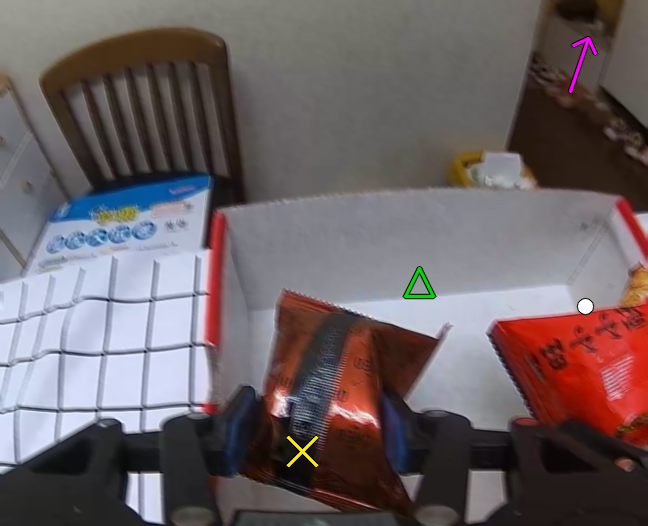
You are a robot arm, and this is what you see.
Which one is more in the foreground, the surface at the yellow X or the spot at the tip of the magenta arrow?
Closer: the surface at the yellow X

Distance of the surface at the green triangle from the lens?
Somewhere near 30.1 cm.

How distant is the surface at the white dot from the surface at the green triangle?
That's roughly 14.7 cm.

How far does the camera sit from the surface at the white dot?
29.3 cm from the camera.

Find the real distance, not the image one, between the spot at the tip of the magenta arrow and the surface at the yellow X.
Roughly 270.6 cm in a straight line.

